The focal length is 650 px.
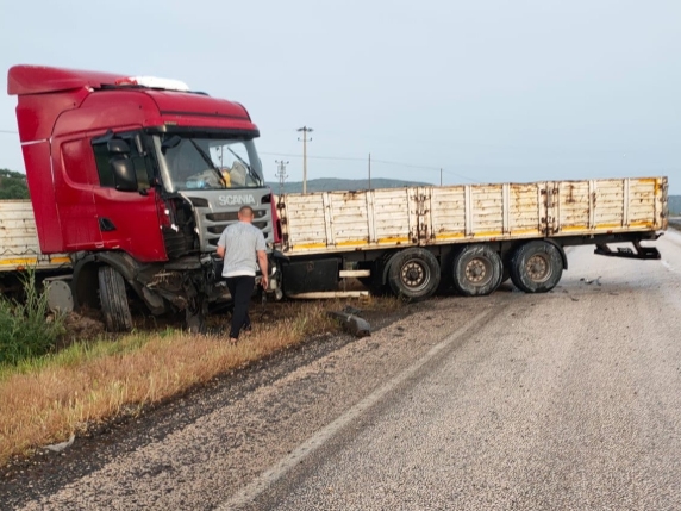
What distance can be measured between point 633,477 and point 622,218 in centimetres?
1081

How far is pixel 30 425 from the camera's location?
5.04 metres

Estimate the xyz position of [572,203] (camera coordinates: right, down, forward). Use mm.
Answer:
(4904, -1109, 13459)

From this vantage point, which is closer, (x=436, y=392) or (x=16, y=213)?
(x=436, y=392)

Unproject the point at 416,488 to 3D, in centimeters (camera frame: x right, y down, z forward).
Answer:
(46, 142, 390)

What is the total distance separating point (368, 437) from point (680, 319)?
6.57m

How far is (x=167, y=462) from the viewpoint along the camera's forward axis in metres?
4.47

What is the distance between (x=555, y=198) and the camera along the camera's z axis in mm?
13398

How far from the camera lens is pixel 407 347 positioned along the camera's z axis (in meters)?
8.07

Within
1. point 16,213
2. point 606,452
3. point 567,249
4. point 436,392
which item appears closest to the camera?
point 606,452

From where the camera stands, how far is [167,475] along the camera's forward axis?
4.25 metres

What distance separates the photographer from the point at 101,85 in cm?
1000

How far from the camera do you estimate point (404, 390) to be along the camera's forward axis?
6.06m

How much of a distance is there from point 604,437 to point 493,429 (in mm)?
802

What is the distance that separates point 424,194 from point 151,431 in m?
8.76

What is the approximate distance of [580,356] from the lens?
7.22 metres

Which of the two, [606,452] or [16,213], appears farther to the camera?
[16,213]

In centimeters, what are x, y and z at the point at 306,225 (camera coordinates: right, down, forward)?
(-64, -57, 1239)

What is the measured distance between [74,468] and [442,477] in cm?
247

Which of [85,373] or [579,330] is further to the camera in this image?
[579,330]

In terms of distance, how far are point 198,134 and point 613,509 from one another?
7290 millimetres

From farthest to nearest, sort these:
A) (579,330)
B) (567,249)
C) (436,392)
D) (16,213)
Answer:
(567,249) > (16,213) > (579,330) > (436,392)

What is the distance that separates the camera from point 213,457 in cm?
452
